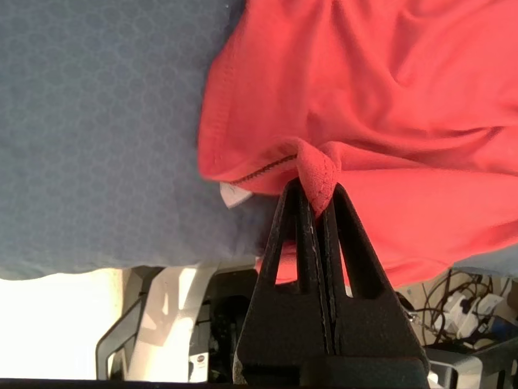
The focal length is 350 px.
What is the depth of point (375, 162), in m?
0.224
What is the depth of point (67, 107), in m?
0.152
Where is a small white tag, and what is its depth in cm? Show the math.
Location: (234, 195)
Endpoints: (220, 195), (252, 195)
Apparent span = 252 − 220 = 32 px
Real span ≈ 1.8 cm
Distance = focal length × real span ÷ apparent span = 350 × 1.8 ÷ 32 = 19.7 cm
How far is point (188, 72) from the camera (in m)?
0.164
